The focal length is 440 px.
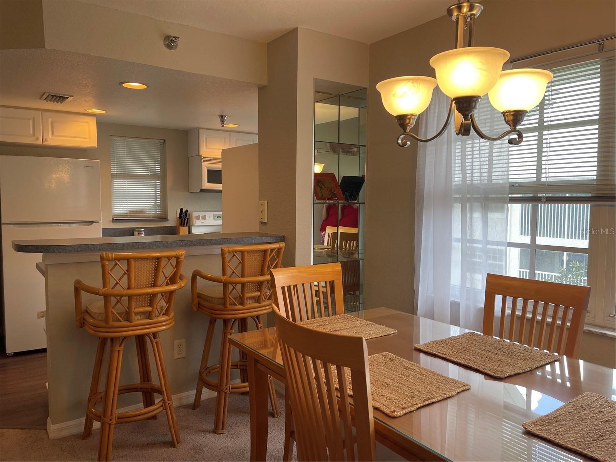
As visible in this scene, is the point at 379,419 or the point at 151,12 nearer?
the point at 379,419

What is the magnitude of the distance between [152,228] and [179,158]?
93 centimetres

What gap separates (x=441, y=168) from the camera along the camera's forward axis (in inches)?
106

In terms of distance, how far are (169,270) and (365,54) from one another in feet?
6.71

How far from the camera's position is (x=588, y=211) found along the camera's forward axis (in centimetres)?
212

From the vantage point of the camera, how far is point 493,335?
7.41ft

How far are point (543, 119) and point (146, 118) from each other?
3.77 metres

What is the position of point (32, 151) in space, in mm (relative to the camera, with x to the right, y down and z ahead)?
(-2626, -759, 4199)

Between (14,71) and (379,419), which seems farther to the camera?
(14,71)

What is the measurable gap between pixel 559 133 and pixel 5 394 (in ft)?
12.3

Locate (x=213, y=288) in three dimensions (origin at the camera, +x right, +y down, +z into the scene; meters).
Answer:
(-0.58, 0.35, 2.69)

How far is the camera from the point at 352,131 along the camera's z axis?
3.23 meters

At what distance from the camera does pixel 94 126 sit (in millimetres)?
4309

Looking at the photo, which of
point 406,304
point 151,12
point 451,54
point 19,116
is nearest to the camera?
point 451,54

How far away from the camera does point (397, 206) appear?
9.96 feet

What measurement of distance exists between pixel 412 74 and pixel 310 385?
238cm

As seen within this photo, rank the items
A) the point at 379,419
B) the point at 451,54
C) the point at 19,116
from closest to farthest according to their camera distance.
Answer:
the point at 379,419 → the point at 451,54 → the point at 19,116

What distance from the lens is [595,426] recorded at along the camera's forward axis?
1040 mm

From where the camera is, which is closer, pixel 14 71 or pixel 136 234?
pixel 14 71

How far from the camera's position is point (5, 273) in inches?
149

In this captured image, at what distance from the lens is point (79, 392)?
246 cm

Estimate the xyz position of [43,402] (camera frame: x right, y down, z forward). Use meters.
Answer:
(-1.72, 1.11, 2.86)

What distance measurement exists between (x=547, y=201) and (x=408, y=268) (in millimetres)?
1001
